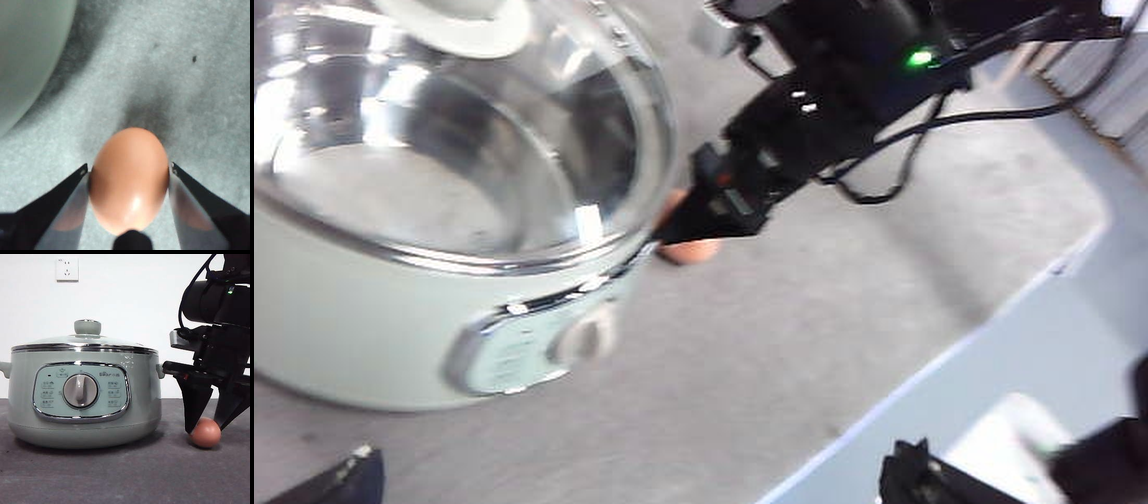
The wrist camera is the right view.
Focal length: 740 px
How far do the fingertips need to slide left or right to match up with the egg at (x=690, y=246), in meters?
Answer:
Right 0.036 meters
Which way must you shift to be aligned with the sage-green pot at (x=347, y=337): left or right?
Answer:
Left
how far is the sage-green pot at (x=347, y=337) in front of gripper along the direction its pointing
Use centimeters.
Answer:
Around 17.2 centimeters
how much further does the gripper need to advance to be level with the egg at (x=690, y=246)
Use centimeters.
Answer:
Around 38.7 centimeters
